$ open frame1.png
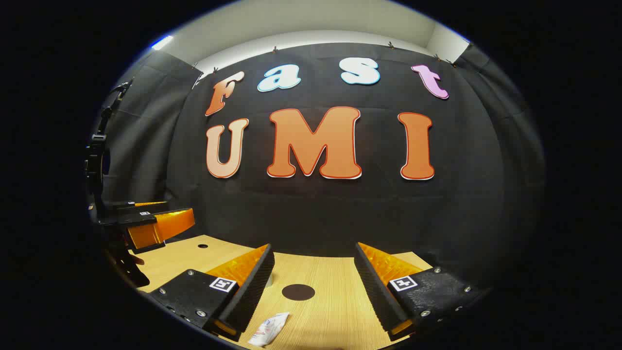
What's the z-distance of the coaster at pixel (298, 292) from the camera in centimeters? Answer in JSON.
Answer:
{"value_cm": 32.9}
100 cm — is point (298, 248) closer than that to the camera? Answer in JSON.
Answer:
{"value": true}
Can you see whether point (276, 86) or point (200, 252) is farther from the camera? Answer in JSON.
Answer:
{"value": "point (276, 86)"}
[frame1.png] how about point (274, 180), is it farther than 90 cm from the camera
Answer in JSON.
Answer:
{"value": false}
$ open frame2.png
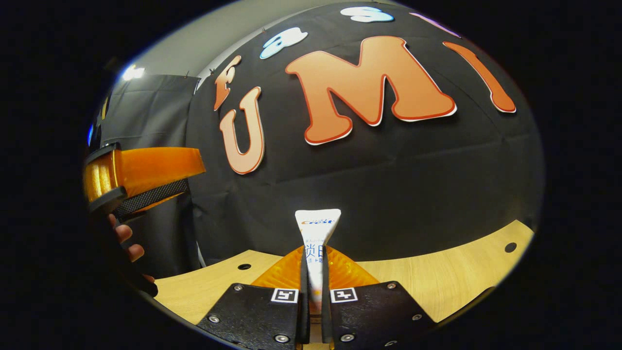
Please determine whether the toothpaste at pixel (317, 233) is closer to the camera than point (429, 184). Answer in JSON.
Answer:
{"value": true}
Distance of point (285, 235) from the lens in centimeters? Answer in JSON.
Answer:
{"value_cm": 47.5}
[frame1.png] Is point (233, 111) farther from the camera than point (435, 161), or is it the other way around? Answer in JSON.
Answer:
{"value": "point (233, 111)"}
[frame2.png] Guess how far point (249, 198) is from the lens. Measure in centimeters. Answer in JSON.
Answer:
{"value_cm": 52.5}
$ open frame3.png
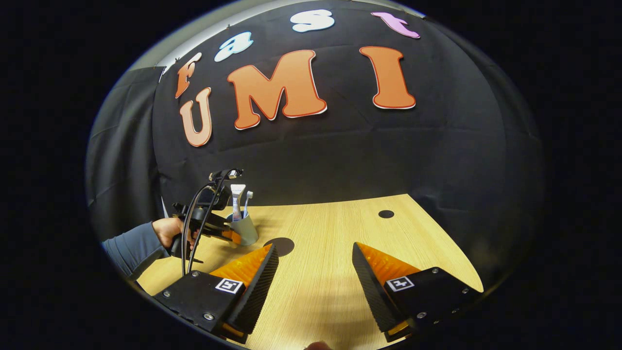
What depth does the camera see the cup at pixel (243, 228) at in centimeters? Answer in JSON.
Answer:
{"value_cm": 39.5}
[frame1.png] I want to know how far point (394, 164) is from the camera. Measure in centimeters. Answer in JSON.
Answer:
{"value_cm": 51.0}
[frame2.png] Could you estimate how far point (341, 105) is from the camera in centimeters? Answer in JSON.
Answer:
{"value_cm": 30.4}
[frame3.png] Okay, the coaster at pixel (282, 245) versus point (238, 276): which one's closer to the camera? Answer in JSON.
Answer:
{"value": "point (238, 276)"}
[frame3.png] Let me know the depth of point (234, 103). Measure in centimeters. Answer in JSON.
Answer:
{"value_cm": 49.1}
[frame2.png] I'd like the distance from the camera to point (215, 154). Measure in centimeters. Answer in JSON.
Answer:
{"value_cm": 59.8}
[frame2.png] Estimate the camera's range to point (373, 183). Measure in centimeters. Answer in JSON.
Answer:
{"value_cm": 31.4}
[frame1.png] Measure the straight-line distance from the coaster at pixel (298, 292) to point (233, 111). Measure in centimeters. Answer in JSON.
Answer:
{"value_cm": 87.6}
